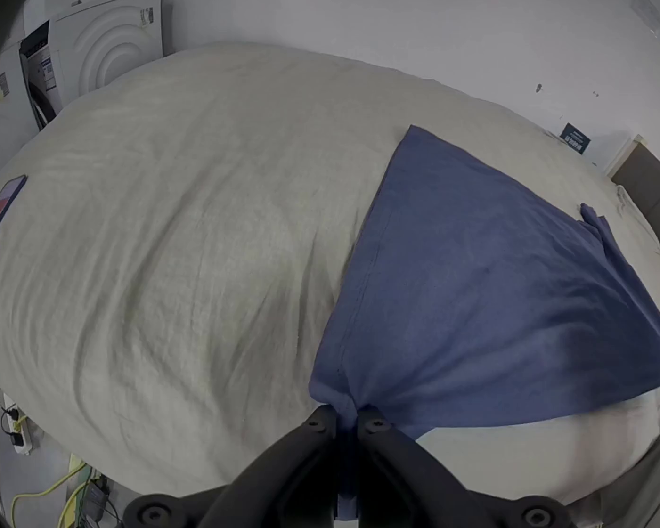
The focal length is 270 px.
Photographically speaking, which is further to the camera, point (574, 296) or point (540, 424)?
point (574, 296)

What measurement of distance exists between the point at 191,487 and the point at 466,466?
0.207 metres

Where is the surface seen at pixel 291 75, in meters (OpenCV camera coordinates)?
(-0.094, -0.440, 0.525)

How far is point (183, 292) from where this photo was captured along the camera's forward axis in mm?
193

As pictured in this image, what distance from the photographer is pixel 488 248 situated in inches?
10.50

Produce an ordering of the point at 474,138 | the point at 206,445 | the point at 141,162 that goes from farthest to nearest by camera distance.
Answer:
the point at 474,138 → the point at 141,162 → the point at 206,445

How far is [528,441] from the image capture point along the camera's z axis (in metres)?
0.164

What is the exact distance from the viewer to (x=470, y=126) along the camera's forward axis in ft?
1.711

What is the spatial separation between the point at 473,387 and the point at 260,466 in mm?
186

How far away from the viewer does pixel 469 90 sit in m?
0.856

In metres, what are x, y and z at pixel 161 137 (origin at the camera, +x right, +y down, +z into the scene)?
(-0.243, -0.187, 0.314)

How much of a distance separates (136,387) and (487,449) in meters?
0.281

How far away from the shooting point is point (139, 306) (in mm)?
178

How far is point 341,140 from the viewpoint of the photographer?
0.352m

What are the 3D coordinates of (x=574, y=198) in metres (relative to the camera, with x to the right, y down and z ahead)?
(0.584, -0.181, 0.455)

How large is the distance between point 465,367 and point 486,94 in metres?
1.167

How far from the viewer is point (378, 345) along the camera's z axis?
185 mm

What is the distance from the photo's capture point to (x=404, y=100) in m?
0.531

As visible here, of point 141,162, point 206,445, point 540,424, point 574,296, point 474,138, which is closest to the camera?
point 206,445

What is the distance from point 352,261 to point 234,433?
164 millimetres

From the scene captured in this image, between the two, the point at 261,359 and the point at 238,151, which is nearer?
the point at 261,359

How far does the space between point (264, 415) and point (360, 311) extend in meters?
0.105

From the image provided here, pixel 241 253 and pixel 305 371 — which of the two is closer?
pixel 305 371
